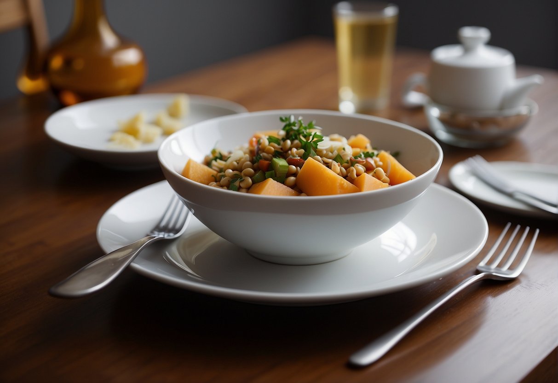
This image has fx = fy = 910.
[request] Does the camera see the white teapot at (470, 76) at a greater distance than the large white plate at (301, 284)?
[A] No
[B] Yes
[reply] B
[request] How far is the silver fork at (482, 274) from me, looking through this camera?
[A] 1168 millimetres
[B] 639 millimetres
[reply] B
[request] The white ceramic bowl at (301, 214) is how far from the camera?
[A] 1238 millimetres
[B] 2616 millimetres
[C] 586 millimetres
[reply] C
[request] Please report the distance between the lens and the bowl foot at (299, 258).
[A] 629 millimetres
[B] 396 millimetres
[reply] A
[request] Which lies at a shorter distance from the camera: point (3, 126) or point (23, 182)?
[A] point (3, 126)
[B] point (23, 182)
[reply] B
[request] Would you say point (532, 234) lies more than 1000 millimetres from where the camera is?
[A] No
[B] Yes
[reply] A
